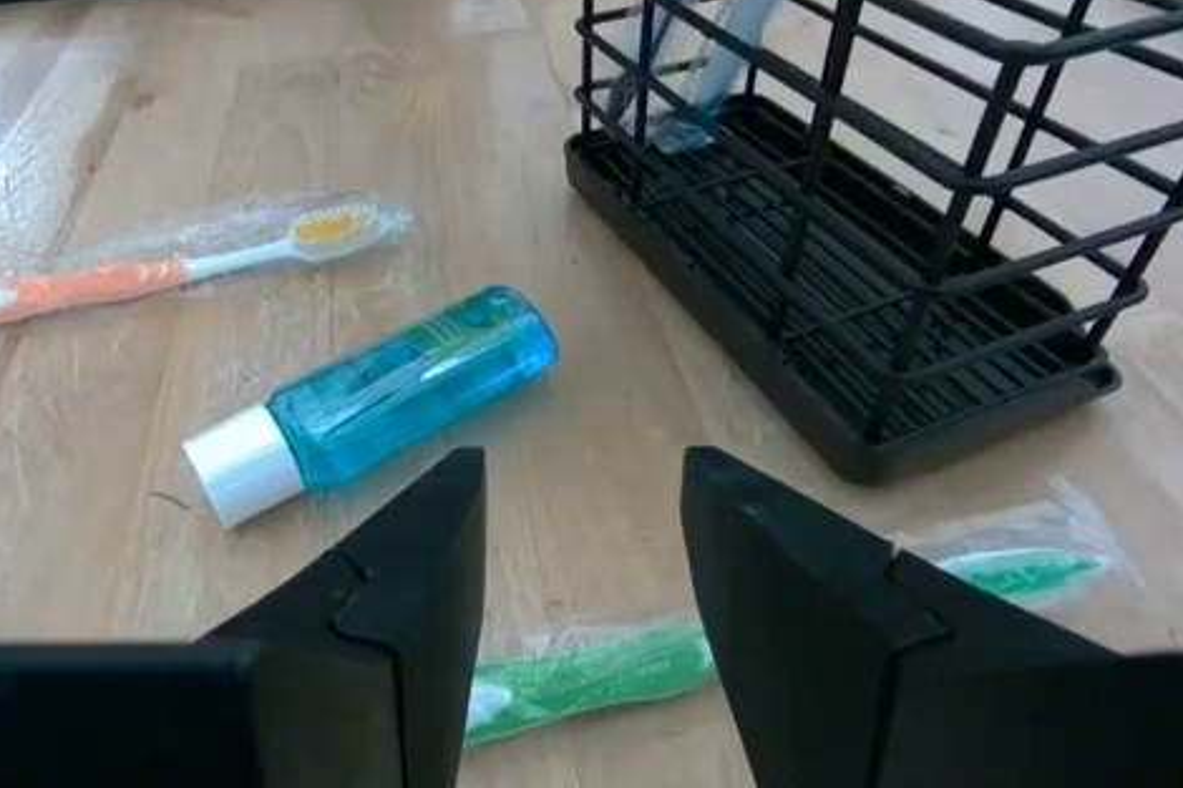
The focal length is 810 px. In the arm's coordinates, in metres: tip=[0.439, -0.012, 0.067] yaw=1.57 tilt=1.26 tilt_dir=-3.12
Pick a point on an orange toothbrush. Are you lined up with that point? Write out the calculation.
Orange toothbrush: at (96, 283)
Spot straight below the gripper: (588, 704)
Error right in the picture ~ -0.141 m
Error up in the picture ~ 0.131 m
Picture right, in the arm's axes = (cos(yaw), sin(yaw)) = (cos(1.57), sin(1.57)) = (0.001, 1.000)
Picture up, in the arm's axes = (-sin(yaw), cos(yaw)) = (-1.000, 0.001)
Move = error right * picture right + error up * picture up = -0.141 * (0.001, 1.000) + 0.131 * (-1.000, 0.001) = (-0.131, -0.141) m
Goal = tip + move = (0.439, -0.012) + (-0.131, -0.141) = (0.308, -0.153) m
Length of the move = sqrt((-0.131)**2 + (-0.141)**2) = 0.192 m
Lined up (within 0.02 m)? 0.192 >= 0.02, so no
